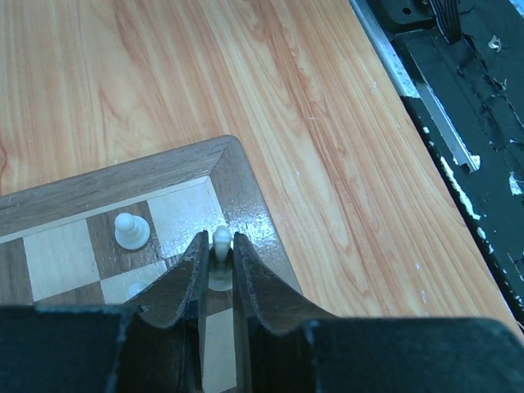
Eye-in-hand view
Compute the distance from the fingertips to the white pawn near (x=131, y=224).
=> 4.3 centimeters
